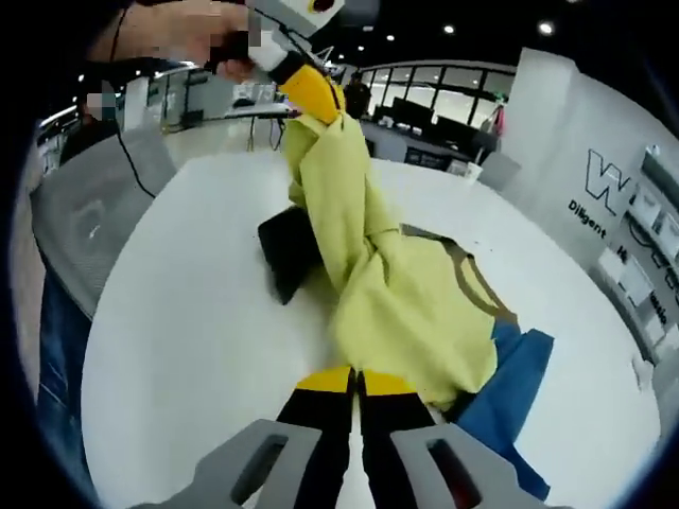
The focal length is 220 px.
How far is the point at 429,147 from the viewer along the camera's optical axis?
196.4 cm

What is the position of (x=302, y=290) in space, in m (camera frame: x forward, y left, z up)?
(0.216, 0.048, -0.024)

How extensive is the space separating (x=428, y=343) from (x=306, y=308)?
0.362 feet

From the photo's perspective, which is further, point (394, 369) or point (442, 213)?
point (442, 213)

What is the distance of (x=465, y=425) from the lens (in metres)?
0.113

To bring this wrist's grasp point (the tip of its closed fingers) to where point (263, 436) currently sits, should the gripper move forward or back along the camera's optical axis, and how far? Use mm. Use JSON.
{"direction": "back", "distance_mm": 79}

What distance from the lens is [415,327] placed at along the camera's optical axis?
6.16 inches

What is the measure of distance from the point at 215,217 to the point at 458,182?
0.799 meters

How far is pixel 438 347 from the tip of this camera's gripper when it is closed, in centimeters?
5.8

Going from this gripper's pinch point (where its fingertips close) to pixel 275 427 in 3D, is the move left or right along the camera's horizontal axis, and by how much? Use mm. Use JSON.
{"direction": "left", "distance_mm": 35}

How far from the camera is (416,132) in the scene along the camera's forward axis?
7.829 ft

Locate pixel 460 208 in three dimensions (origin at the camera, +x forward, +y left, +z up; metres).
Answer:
(0.510, -0.275, 0.146)

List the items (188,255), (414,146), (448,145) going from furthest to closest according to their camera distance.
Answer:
(448,145) > (414,146) > (188,255)

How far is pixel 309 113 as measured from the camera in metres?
0.133

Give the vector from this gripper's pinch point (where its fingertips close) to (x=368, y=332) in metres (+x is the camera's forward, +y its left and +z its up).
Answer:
(0.022, 0.000, 0.010)

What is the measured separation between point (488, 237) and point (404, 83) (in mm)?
5327

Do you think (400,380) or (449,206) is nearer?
(400,380)

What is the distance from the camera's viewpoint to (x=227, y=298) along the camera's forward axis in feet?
0.612

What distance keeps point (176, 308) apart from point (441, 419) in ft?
0.821

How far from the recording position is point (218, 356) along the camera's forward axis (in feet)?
0.470

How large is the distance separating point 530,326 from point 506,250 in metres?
0.211

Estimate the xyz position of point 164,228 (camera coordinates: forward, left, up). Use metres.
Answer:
(0.238, 0.271, 0.054)

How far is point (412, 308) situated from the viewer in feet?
0.581

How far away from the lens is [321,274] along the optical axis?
237mm

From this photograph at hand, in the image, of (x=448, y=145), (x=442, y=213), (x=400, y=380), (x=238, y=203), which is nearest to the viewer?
(x=400, y=380)

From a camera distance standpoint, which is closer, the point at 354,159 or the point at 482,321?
the point at 354,159

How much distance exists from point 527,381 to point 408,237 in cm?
25.4
